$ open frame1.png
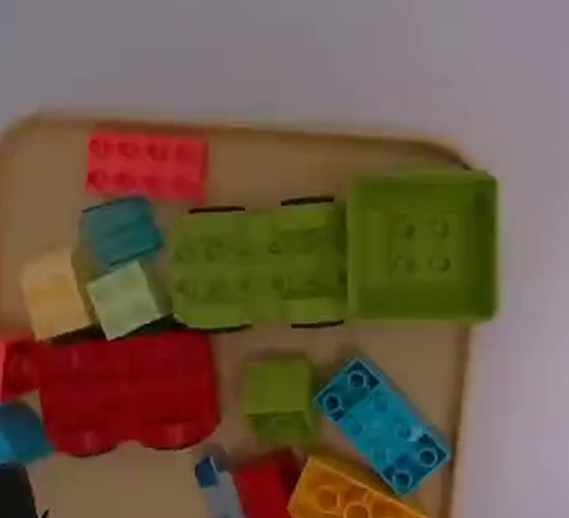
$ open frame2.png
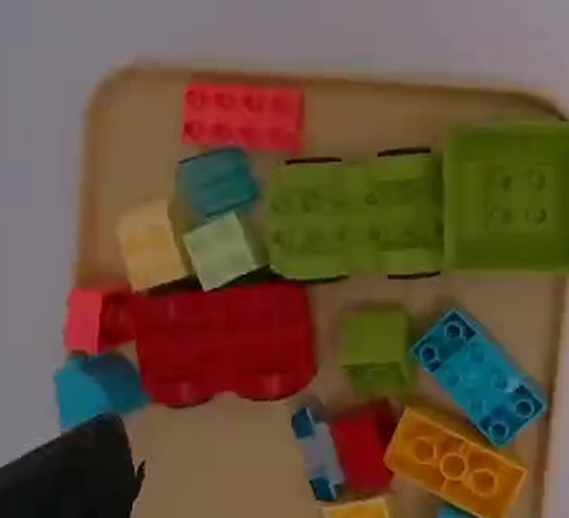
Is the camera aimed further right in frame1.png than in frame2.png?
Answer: yes
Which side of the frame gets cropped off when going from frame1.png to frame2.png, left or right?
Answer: right
